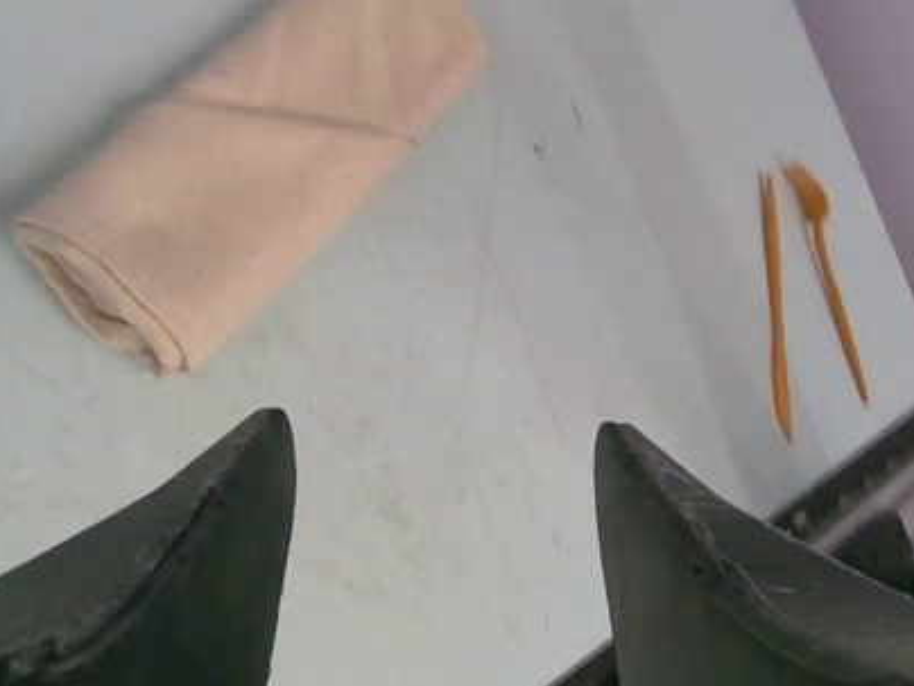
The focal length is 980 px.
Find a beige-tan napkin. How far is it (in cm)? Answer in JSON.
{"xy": [173, 232], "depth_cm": 37.7}
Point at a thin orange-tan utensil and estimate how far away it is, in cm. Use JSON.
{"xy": [806, 186], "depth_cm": 70.0}
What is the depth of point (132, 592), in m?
0.082
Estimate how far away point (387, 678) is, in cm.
40.1
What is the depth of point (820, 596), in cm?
8.1
